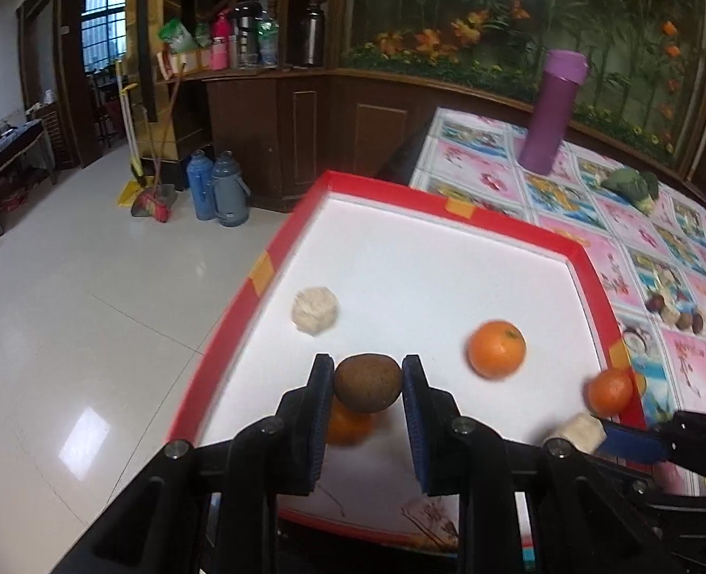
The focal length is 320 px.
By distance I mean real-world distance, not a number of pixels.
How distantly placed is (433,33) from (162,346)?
5.389 feet

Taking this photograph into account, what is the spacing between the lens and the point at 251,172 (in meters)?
1.53

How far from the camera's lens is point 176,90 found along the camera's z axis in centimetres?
128.0

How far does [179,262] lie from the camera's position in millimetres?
1364

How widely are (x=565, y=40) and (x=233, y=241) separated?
5.911ft

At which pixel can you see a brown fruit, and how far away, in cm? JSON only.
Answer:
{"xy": [368, 380], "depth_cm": 11.3}

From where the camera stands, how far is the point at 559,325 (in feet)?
0.71

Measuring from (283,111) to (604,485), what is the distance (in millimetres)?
1530

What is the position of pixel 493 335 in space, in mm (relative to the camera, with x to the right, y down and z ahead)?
(77, 27, 166)

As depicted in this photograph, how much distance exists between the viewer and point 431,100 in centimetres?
117.1

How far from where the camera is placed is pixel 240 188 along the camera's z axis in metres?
1.46

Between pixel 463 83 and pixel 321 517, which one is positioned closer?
pixel 321 517

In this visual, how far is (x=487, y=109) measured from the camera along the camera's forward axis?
1.11 meters

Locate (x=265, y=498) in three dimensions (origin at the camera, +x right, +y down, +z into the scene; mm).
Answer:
(-19, 44, 56)

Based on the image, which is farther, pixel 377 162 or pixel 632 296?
pixel 377 162

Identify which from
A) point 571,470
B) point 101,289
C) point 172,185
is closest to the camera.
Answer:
point 571,470

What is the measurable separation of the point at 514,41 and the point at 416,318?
4.623 ft

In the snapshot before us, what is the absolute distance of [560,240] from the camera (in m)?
0.27
